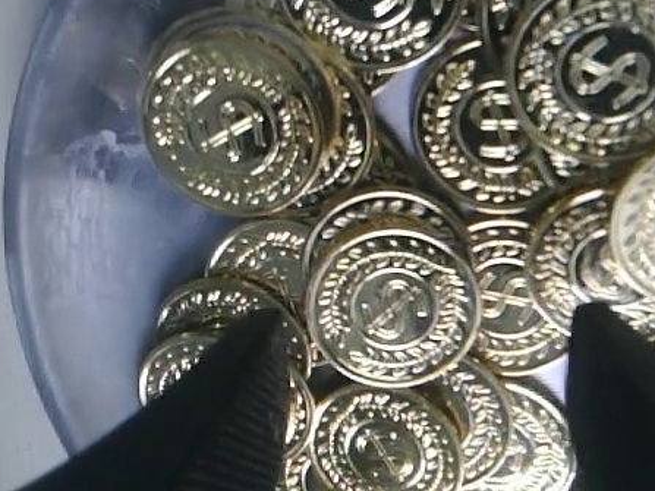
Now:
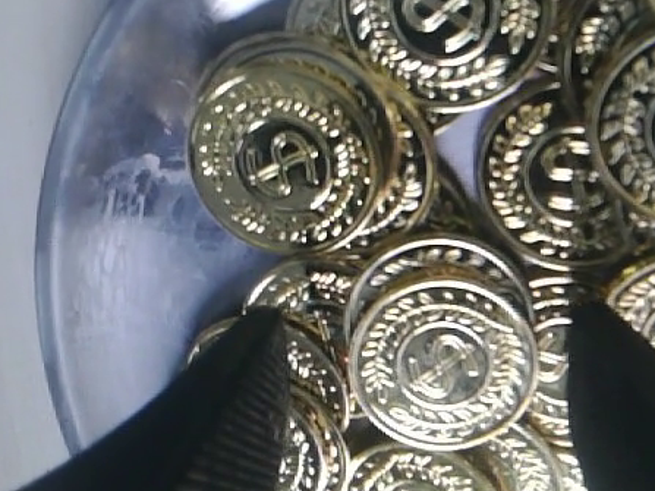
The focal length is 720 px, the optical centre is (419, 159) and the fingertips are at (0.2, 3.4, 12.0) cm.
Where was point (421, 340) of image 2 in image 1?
[372, 286]
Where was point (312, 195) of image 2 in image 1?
[261, 158]
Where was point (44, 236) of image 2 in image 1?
[12, 215]
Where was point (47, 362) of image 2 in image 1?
[22, 331]
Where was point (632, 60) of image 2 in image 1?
[538, 14]
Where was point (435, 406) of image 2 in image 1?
[389, 347]
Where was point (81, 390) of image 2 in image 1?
[56, 357]
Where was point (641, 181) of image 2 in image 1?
[556, 124]
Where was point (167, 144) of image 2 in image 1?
[122, 120]
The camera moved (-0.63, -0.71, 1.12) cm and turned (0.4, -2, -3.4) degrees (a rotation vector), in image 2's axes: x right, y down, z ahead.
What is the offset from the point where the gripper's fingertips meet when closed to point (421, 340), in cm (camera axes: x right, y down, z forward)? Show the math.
Match in image 1: (372, 286)
Lens distortion: small
Without the rotation = (372, 286) rotated by (-0.4, 2, 3.4) degrees = (390, 289)
Shift in y = 289 - 340 = -51 px
Pixels from centre = 289 - 159 = 130 px
Depth = (focal length * move down - pixels from centre * move ahead) / shift = (720 * (-0.71) - 130 * 1.12) / (-51) = (-511.2 - 145.6) / (-51) = -656.8 / (-51) = 12.9 cm
Right of the camera = (x - centre x) * depth / focal length = (421 - 419) * 12.9 / 720 = 0.0 cm
Down from the camera = (y - centre y) * depth / focal length = (340 - 159) * 12.9 / 720 = 3.2 cm
From the fingertips = (right, down, depth) - fingertips = (0.0, 3.2, 12.9) - (0.2, 3.4, 12.0) = (-0.2, -0.2, 0.9) cm
Would the fingertips close on that exact spot? maybe
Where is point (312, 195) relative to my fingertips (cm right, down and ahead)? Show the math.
Match in image 1: (261, 158)
Lens distortion: small
Without the rotation = (261, 158) rotated by (-0.4, 2, 3.4) degrees = (287, 154)
Shift in y = 154 - 195 = -41 px
Pixels from centre = 154 - 159 = -5 px
Depth = (focal length * move down - pixels from centre * move ahead) / shift = (720 * (-0.71) - (-5) * 1.12) / (-41) = (-511.2 - (-5.6)) / (-41) = -505.6 / (-41) = 12.3 cm
Right of the camera = (x - centre x) * depth / focal length = (312 - 419) * 12.3 / 720 = -1.8 cm
Down from the camera = (y - centre y) * depth / focal length = (195 - 159) * 12.3 / 720 = 0.6 cm
From the fingertips = (right, down, depth) - fingertips = (-1.8, 0.6, 12.3) - (0.2, 3.4, 12.0) = (-2.0, -2.8, 0.3) cm
Would the fingertips close on that exact spot? no
